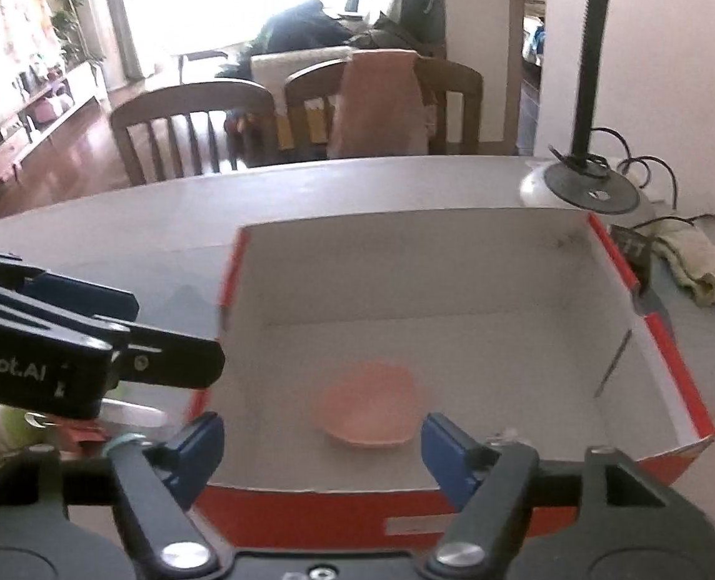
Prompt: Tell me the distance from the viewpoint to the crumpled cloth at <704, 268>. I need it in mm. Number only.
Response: 412

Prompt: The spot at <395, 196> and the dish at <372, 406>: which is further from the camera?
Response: spot at <395, 196>

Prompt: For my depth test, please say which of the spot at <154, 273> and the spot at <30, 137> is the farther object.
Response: spot at <30, 137>

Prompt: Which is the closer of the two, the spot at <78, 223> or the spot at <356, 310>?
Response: spot at <356, 310>

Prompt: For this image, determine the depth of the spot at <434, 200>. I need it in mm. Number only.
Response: 550

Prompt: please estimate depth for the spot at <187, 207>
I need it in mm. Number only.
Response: 582

